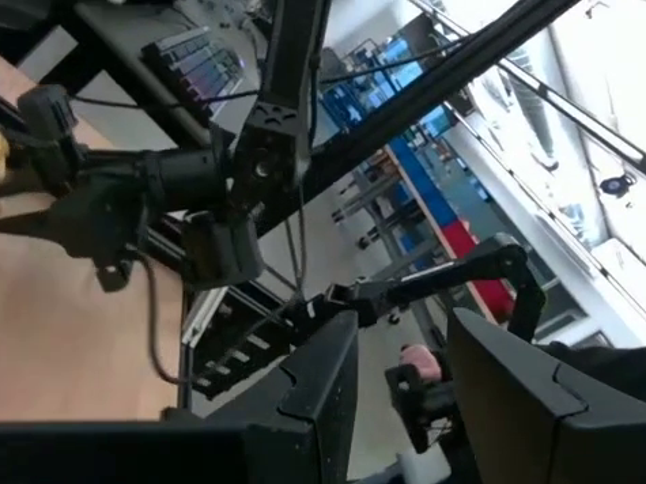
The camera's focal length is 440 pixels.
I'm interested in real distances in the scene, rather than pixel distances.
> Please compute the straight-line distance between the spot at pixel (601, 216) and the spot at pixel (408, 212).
2.45 m
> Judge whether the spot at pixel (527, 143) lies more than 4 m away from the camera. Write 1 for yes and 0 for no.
1
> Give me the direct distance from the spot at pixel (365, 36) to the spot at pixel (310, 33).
4.95 m
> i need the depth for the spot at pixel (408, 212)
4.76 m
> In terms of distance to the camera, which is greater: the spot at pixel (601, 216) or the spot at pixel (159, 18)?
the spot at pixel (601, 216)
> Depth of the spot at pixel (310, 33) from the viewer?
0.35 m
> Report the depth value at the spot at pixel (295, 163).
0.37 m
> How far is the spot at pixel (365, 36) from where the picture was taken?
4.81 m
